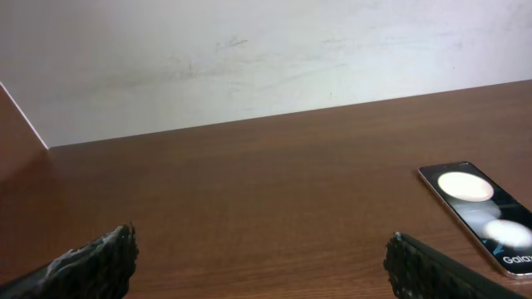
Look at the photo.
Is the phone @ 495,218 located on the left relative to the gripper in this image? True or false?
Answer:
False
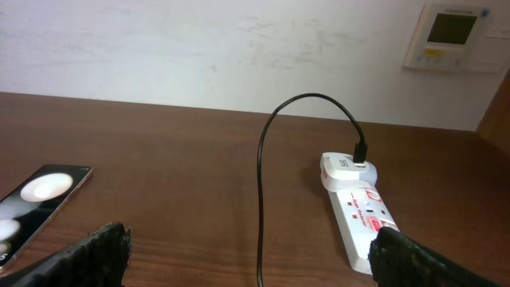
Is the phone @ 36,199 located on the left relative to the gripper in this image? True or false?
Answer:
True
